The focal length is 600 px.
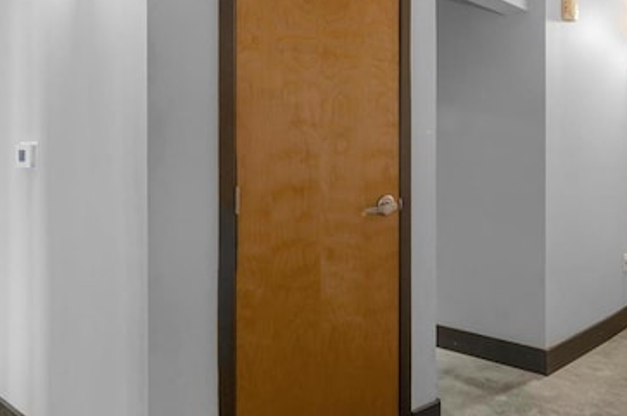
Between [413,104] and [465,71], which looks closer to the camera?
[413,104]

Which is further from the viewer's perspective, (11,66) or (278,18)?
(11,66)

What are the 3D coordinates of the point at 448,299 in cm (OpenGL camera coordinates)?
(87, -58, -385)

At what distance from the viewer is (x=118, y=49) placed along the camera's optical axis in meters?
1.96

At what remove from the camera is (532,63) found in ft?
10.7

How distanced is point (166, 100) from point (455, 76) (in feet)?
7.53

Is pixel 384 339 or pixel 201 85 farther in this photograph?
pixel 384 339

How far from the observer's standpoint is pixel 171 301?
1951 mm

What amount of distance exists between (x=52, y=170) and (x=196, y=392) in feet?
3.40

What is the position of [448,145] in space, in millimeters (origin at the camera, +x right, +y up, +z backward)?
(867, 401, -3763)

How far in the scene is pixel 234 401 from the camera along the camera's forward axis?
209 centimetres

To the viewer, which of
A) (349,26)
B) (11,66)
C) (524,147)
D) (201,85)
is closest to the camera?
(201,85)

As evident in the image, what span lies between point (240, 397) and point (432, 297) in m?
0.99

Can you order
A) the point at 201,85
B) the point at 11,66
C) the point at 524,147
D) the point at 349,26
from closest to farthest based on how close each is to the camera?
1. the point at 201,85
2. the point at 349,26
3. the point at 11,66
4. the point at 524,147

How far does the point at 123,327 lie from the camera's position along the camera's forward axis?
78.8 inches

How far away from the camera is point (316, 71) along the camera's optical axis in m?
2.21

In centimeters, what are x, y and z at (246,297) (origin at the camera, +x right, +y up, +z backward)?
(-22, -30, -211)

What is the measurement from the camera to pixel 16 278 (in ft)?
9.01

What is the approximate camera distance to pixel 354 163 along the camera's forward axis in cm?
236

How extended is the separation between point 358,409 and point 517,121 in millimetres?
1872

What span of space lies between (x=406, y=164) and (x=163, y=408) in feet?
4.28

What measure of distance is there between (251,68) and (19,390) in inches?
69.3

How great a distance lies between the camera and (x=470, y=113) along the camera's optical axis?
3600 millimetres
